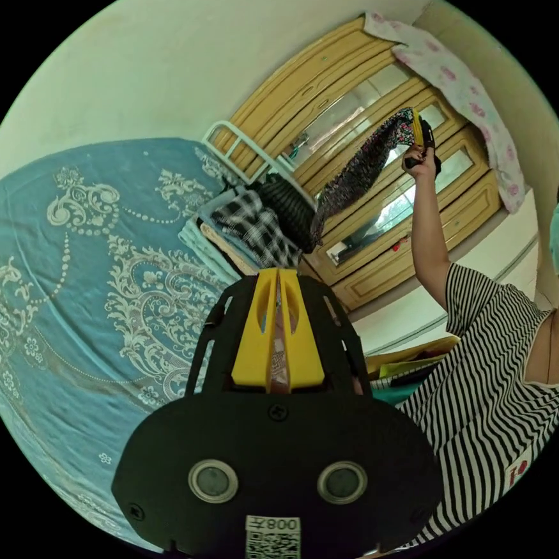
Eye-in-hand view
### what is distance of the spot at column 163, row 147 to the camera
758 millimeters

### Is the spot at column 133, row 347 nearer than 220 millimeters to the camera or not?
nope

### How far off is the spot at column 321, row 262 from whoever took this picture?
1616 millimeters

